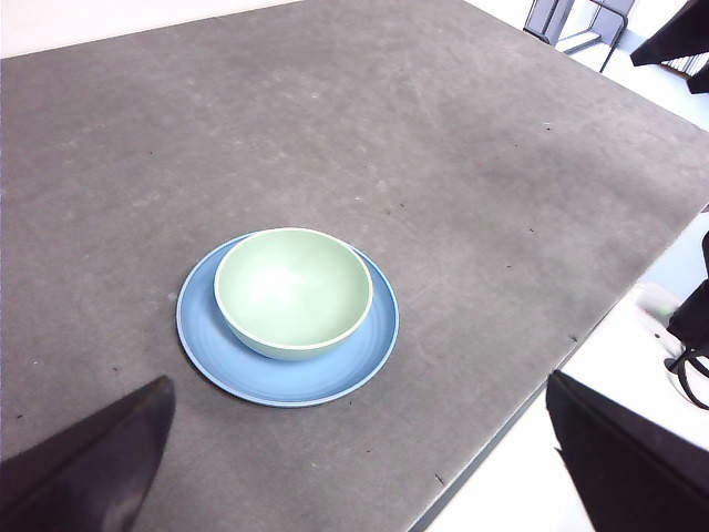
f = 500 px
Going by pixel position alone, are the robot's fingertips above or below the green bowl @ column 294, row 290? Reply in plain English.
The robot's fingertips appear below the green bowl @ column 294, row 290 in the picture.

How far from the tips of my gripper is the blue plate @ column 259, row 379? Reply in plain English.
Straight-line range from the fingertips to the blue plate @ column 259, row 379: 0.330 m.

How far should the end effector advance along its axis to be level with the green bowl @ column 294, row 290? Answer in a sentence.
Along where the gripper points, the separation between its tips and the green bowl @ column 294, row 290 is 0.360 m.

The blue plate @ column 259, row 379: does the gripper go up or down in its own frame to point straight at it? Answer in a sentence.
For pointing at the blue plate @ column 259, row 379, the required vertical shift in the end effector's frame is down.

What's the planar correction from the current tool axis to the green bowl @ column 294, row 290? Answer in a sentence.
To center the green bowl @ column 294, row 290 on the tool axis, the gripper moves 0.070 m left and 0.129 m down.

